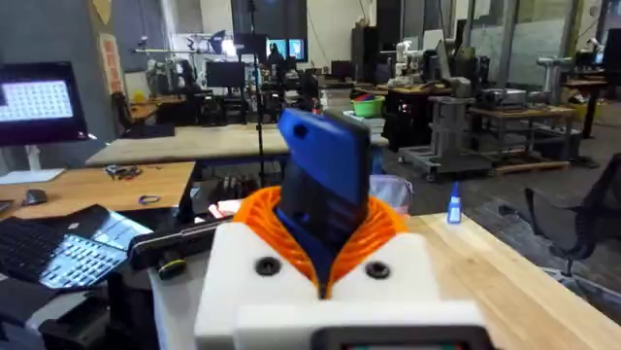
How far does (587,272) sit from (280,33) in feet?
16.885

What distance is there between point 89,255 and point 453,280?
2.500ft

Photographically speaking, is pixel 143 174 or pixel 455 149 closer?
pixel 143 174

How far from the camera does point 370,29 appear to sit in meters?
5.605

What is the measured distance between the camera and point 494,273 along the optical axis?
74.0 centimetres

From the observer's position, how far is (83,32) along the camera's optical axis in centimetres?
258.8

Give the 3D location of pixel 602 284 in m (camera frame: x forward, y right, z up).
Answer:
(1.923, 1.558, -0.620)

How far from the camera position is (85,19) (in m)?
2.578

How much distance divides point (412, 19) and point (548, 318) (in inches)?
224.64

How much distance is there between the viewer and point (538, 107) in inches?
149.02

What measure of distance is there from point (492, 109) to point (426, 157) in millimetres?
840

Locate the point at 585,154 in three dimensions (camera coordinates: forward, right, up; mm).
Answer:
(4227, 3228, 190)

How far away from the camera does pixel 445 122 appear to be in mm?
3610

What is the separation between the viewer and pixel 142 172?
1.727m

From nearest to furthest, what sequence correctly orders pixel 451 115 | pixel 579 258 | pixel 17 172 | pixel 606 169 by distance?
pixel 606 169 → pixel 579 258 → pixel 17 172 → pixel 451 115

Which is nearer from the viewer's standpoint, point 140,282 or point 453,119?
point 140,282

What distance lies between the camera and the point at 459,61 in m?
4.066

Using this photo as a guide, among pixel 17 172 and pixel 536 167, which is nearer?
pixel 17 172

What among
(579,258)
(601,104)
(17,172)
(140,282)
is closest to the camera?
(140,282)

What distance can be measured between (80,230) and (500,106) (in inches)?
153.51

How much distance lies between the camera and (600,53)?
4.785 metres

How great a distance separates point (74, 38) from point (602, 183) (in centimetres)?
327.5

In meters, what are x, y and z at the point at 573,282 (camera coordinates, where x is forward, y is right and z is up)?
(1.805, 1.320, -0.572)
